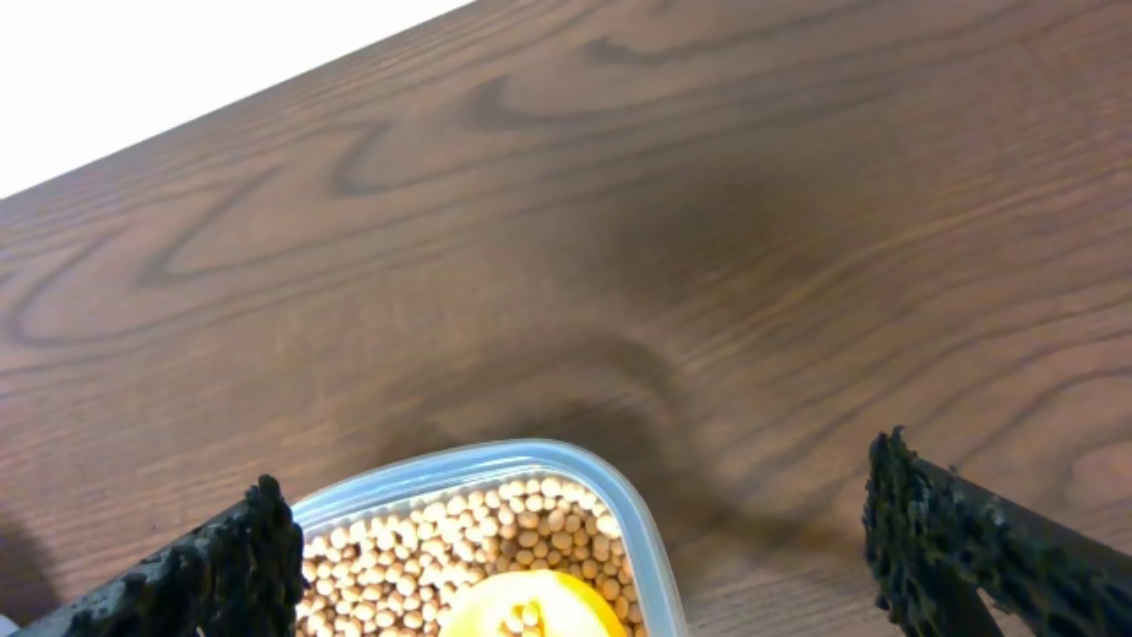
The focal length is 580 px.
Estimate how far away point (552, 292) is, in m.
0.288
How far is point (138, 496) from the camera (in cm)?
30.9
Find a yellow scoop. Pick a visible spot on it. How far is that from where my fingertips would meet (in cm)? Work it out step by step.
Where the fingertips would meet: pixel (559, 526), depth: about 9.5 cm
Yellow scoop: pixel (549, 598), depth: about 17.8 cm
Forward = object depth - fingertip depth = 17.8 - 9.5 = 8.3 cm
Right of the fingertips: about -0.3 cm
Down from the fingertips: about 5.3 cm
Straight-line distance = sqrt(forward^2 + right^2 + down^2) = sqrt(8.3^2 + (-0.3)^2 + 5.3^2) = 9.9 cm
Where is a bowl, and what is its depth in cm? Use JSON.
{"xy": [398, 487], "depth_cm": 20.3}
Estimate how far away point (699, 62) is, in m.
0.308
